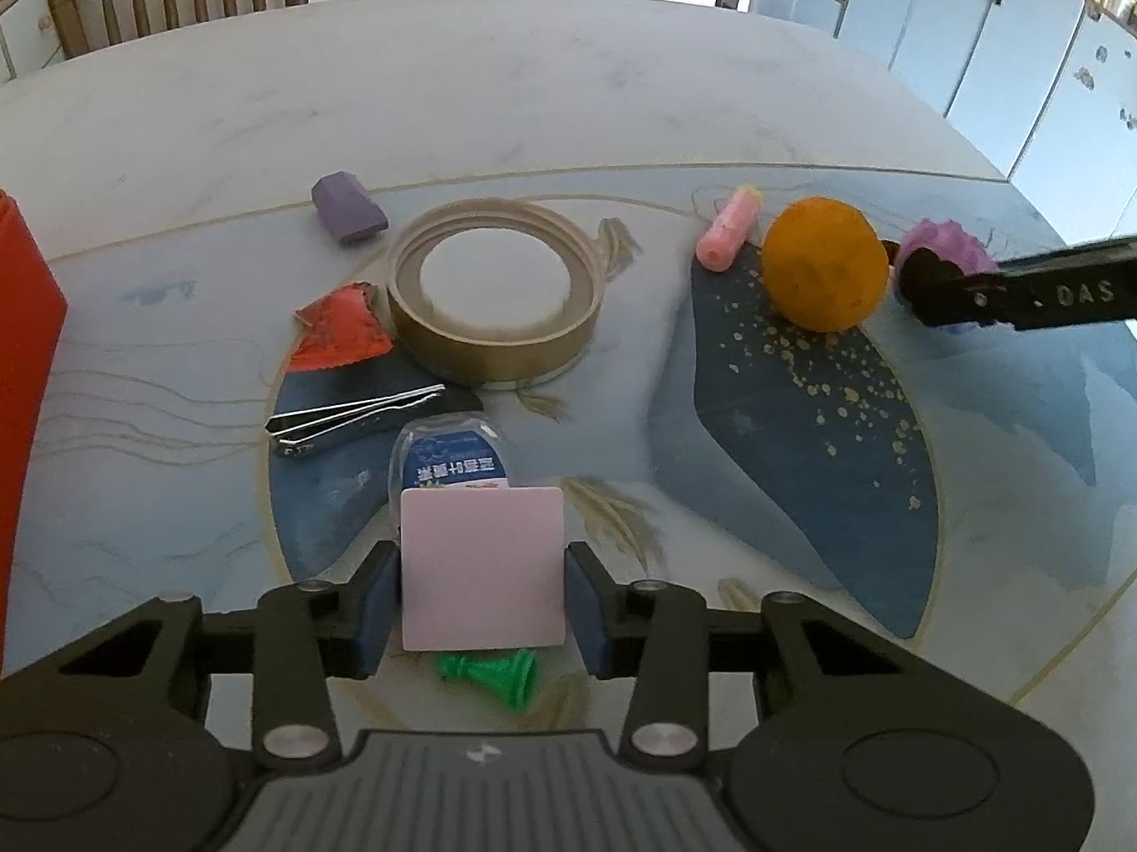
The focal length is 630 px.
Drag the purple eraser horizontally toward the nearest side edge of the frame. Which of its sides is at the front, right or left? Return JSON.
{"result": "left"}
Plotting raw top-origin pixel (x, y) centers on a standard y-up chart, which point sits nearer the chart's top, the blue-labelled packet at (x=455, y=464) or the purple eraser? Return JSON.
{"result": "the blue-labelled packet"}
The purple eraser should sit in the middle of the final image. Trimming is not allowed, only adding canvas: which side, right or left? Return JSON.
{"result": "left"}
